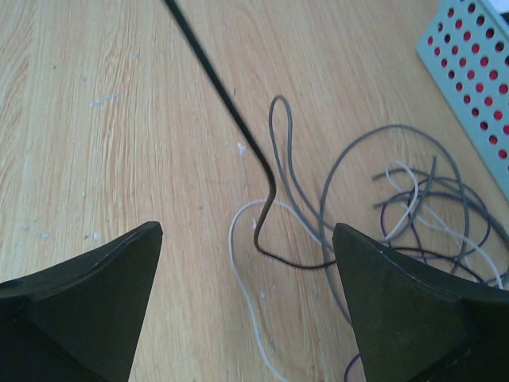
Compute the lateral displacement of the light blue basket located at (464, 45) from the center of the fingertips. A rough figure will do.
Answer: Looks like 8 inches right.
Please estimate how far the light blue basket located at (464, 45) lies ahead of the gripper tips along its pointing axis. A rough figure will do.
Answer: It's 8 inches.
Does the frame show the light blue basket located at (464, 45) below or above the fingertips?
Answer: The light blue basket located at (464, 45) appears above the fingertips in the frame.
